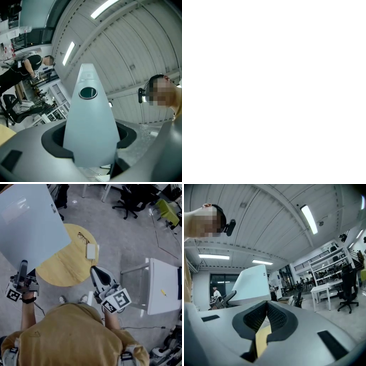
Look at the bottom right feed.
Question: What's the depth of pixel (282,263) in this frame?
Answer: Roughly 462.5 centimetres

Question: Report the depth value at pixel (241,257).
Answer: Roughly 253.6 centimetres

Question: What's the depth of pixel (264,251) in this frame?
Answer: Roughly 265.7 centimetres

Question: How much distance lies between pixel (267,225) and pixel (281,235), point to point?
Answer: Roughly 72.6 centimetres

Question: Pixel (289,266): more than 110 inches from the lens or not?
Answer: Yes

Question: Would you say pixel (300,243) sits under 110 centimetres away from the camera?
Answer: No

